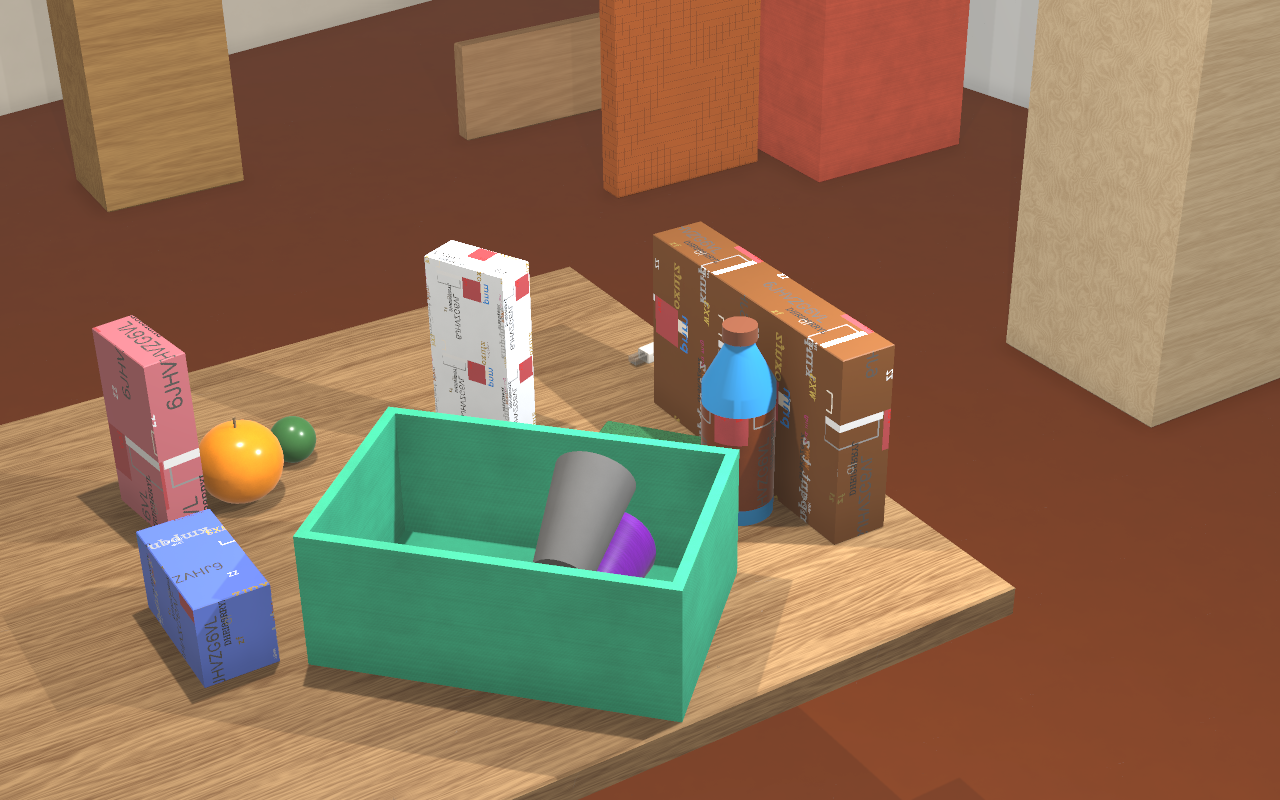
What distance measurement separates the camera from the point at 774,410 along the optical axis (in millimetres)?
1616

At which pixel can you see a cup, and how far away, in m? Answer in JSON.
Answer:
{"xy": [583, 510], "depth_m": 1.452}

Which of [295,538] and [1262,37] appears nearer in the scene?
[295,538]

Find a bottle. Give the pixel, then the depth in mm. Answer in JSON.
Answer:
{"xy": [743, 415], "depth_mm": 1595}

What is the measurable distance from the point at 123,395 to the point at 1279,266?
86.02 inches

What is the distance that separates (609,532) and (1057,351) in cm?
201.5

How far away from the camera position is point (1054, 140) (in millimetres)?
3182

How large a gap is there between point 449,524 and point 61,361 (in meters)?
2.002

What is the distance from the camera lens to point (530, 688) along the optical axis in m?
1.443

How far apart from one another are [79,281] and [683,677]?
8.509ft

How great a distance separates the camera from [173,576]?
4.801 feet

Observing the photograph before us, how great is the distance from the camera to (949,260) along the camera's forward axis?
3.744m

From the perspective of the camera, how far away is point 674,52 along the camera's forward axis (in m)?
3.935

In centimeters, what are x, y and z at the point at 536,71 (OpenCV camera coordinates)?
(-23.5, -74.6, 432.6)

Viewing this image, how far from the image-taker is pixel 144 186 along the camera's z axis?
13.123 feet

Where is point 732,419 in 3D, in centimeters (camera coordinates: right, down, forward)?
(7.8, 1.6, 159.8)

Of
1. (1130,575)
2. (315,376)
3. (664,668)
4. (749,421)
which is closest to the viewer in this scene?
(664,668)

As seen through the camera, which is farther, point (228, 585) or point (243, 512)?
point (243, 512)

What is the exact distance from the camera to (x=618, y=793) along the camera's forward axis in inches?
94.89
